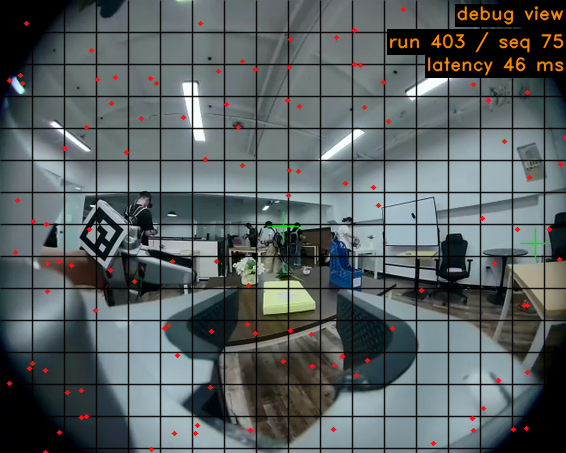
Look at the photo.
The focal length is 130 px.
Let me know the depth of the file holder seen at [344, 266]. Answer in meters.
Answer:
Roughly 0.87 m.
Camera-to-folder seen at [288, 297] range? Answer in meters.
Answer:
Somewhere near 0.61 m.
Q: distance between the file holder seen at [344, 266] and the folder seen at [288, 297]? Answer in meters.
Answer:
Roughly 0.48 m.
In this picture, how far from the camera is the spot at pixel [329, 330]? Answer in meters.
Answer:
Estimated at 1.22 m.
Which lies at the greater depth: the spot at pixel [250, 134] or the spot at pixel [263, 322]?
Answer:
The spot at pixel [250, 134] is further away.
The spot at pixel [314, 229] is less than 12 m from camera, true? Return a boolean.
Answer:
True
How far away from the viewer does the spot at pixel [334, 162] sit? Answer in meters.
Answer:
Somewhere near 3.71 m.
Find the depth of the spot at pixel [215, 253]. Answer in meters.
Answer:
Estimated at 2.91 m.
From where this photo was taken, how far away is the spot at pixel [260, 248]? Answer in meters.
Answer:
It's roughly 3.74 m from the lens.
